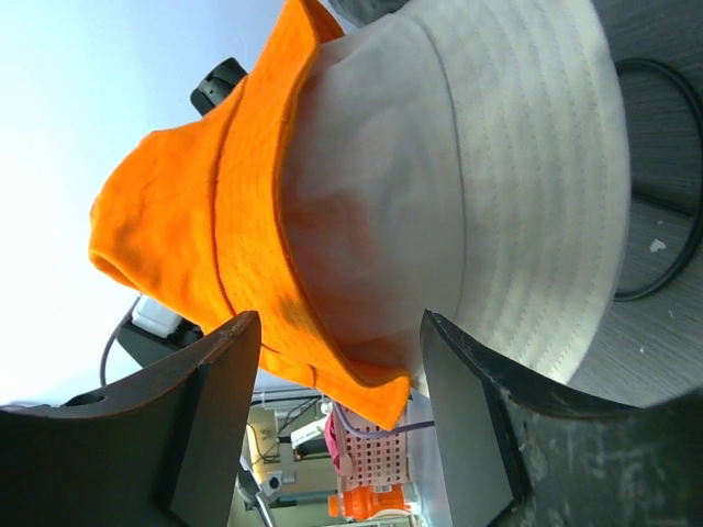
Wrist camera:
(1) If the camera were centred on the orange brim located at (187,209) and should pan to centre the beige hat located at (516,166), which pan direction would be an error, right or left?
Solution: left
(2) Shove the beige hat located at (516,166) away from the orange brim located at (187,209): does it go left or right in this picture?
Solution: right
